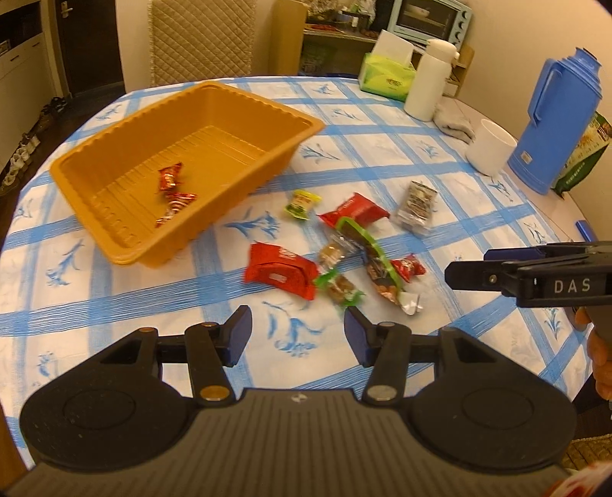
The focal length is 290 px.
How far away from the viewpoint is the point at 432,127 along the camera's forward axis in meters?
0.52

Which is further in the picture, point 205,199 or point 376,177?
point 376,177

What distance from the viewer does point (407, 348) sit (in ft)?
0.26

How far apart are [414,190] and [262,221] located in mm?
193

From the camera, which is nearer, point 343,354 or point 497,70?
point 343,354

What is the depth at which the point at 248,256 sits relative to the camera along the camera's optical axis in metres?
0.27

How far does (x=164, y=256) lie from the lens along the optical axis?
0.24 meters

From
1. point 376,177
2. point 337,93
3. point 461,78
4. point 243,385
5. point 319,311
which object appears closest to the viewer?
point 243,385

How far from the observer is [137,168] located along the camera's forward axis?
0.33 meters

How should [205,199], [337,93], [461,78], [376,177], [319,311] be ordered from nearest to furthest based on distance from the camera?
[205,199] → [319,311] → [376,177] → [337,93] → [461,78]

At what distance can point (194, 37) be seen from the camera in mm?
848

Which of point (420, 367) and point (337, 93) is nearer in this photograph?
point (420, 367)

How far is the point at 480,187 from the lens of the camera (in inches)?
16.10

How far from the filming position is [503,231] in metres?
0.35

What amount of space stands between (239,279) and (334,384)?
124 mm

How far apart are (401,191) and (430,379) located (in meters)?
0.24

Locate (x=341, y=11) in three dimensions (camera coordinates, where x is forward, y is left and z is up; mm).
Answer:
(853, -168, 919)

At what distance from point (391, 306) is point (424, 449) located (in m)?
0.23

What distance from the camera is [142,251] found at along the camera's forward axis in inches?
7.07

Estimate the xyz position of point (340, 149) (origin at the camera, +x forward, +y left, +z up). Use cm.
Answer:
(40.6, -6.1, 13.8)

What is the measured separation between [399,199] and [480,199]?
0.17 meters

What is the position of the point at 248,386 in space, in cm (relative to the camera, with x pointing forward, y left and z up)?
(19.7, 3.9, -11.1)

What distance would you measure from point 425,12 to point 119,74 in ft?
8.81
